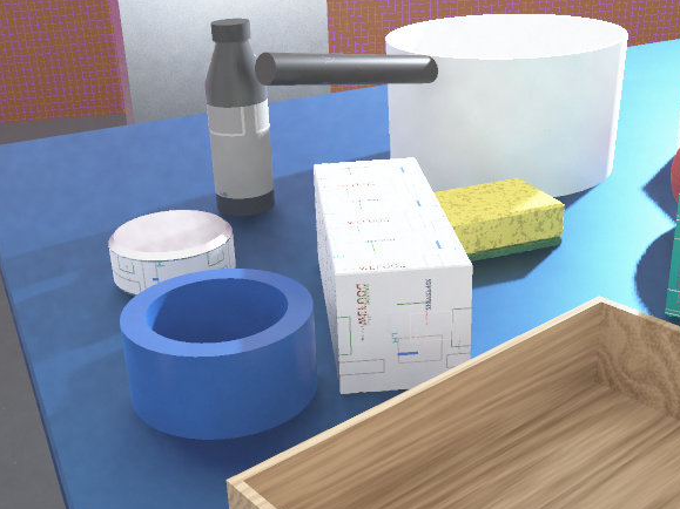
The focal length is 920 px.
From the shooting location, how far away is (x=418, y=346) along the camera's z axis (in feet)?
1.596

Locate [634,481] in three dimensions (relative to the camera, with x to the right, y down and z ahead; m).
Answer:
(0.131, 0.101, 0.415)

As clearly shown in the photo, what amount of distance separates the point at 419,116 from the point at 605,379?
0.334m

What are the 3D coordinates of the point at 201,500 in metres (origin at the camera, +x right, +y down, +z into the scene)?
(-0.063, 0.112, 0.417)

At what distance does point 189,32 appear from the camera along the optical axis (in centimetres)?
206.6

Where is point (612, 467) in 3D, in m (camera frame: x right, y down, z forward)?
(0.124, 0.097, 0.425)

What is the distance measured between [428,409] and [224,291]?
0.164m

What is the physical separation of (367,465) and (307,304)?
0.388 ft

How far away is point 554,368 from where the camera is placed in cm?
46.5

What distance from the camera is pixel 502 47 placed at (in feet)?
2.933

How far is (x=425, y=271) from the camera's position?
1.540ft

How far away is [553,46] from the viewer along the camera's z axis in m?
0.875

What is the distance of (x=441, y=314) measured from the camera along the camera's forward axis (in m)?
0.480

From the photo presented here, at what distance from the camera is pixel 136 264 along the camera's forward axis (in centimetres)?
59.7

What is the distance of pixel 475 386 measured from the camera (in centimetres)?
42.6
